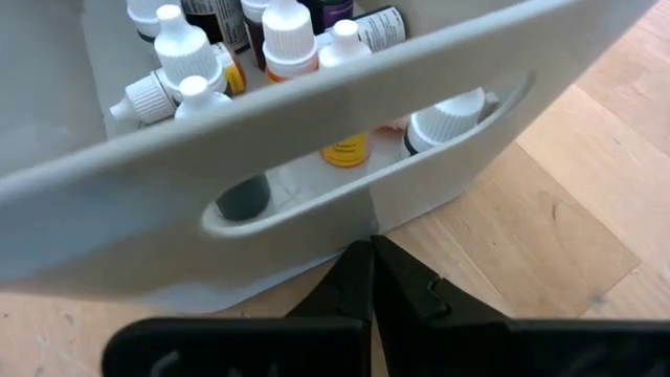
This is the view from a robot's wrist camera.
I want to know how far the surface at x=639, y=141 is from the camera. Tell me briefly.
Answer: Depth: 13.2 cm.
Between the surface at x=639, y=141 and the surface at x=595, y=72, what's the distance? Tell me briefly.
Answer: 3.8 cm or so.
What distance separates the surface at x=595, y=72 from the camera? Tell me briefly.
Answer: 15.0 cm from the camera.
What distance is there between the surface at x=634, y=293 and the surface at x=649, y=307? Tell me briefly.
Answer: Roughly 0.5 cm.
Find the distance between the surface at x=633, y=198 and the camera. Answer in a sentence.
Answer: Its depth is about 12.0 cm.
From where this photo was taken, how far away is the surface at x=521, y=264? Tell me briefly.
Answer: 10.8 cm from the camera.
Can you tell how far the surface at x=649, y=307 is from the camera? Tell me briefly.
Answer: Approximately 10.2 cm.
How far off is the surface at x=634, y=293 from whoever took this picture? Answer in a sentence.
Answer: I'd estimate 10.4 cm.
